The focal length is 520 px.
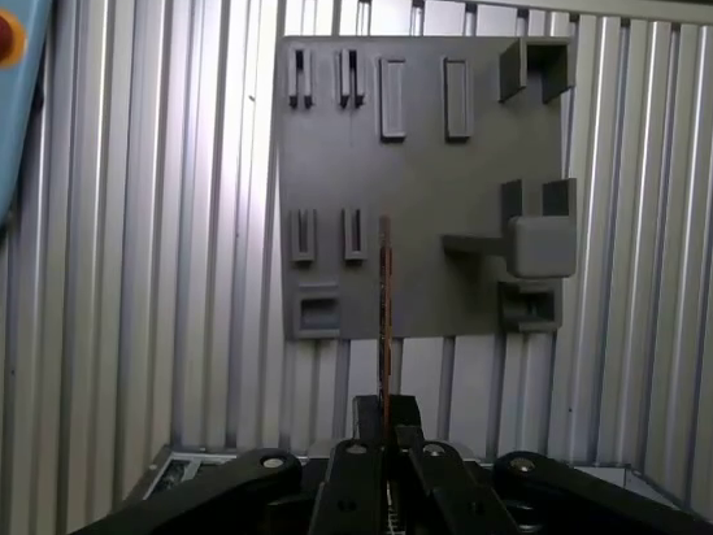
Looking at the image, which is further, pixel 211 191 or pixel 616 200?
pixel 616 200

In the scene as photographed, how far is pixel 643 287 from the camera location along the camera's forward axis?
398 mm

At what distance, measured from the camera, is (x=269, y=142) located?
1.198 ft

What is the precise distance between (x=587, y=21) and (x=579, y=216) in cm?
14.6

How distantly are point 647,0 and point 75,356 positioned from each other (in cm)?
49.8

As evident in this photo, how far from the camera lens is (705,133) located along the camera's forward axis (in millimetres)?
395

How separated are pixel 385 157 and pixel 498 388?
0.634ft

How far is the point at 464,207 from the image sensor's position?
0.374 m

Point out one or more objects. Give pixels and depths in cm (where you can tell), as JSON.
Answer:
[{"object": "tray", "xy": [425, 173], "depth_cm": 37.0}, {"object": "ram", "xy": [383, 309]}]

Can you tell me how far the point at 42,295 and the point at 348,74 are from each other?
26.8 cm

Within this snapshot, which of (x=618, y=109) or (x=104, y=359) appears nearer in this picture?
(x=104, y=359)

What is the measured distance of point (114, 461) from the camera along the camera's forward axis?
0.367 m

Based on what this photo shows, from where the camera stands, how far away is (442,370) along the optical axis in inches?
15.39

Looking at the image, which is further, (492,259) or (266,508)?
(492,259)

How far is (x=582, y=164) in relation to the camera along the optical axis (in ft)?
1.275

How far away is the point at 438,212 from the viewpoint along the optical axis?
373mm

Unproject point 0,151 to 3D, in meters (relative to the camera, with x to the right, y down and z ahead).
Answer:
(-0.229, -0.075, 0.318)

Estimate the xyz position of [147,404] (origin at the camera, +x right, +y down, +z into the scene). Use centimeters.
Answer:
(-15.1, 9.9, 36.7)
